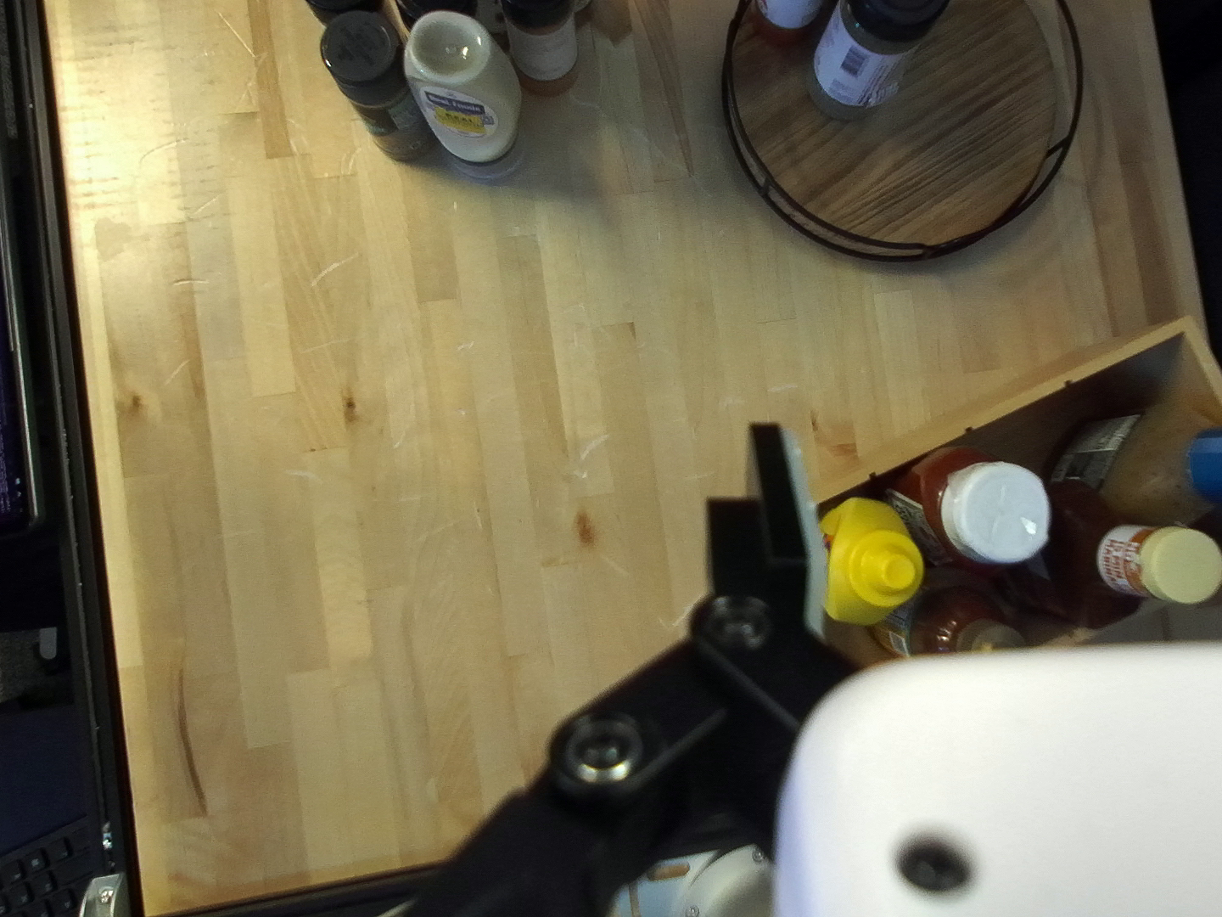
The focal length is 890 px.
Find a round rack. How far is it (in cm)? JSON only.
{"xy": [896, 182], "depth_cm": 60.1}
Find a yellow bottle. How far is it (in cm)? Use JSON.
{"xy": [873, 565], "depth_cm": 45.8}
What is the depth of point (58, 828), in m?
0.741
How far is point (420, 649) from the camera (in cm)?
58.1
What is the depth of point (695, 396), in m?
0.607
